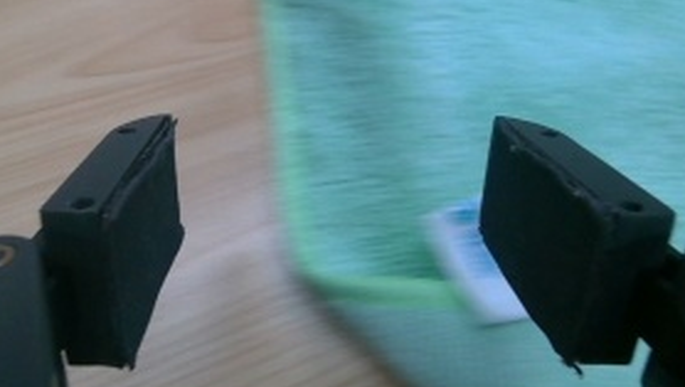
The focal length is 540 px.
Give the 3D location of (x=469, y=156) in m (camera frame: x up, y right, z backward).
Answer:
(0.011, 0.036, -0.156)

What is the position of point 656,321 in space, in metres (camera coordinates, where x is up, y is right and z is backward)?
(-0.017, 0.042, -0.076)

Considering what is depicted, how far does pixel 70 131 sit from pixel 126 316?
0.324 feet

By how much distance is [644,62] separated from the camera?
167mm

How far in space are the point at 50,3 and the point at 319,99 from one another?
98 millimetres

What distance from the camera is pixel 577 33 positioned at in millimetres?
169

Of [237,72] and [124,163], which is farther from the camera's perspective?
[237,72]

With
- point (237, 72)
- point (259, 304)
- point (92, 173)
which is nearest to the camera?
point (92, 173)

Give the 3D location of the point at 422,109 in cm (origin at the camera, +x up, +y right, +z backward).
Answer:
(2.5, 2.3, -16.0)

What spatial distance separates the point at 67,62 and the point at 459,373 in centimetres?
14.7

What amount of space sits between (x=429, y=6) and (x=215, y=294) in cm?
11.1

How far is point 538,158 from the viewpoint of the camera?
9.0 cm

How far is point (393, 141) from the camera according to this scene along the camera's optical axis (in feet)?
0.514

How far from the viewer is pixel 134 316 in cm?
8.1

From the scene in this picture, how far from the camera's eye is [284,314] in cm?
14.1

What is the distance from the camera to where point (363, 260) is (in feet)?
0.479

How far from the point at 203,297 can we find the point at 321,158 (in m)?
0.050

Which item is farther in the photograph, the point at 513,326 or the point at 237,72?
the point at 237,72

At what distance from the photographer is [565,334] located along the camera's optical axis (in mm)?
85

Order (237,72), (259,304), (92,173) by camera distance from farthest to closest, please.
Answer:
(237,72) > (259,304) > (92,173)

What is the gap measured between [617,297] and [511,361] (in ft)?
0.218

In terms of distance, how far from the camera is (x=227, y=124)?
15.7cm

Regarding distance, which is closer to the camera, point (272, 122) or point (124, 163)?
point (124, 163)
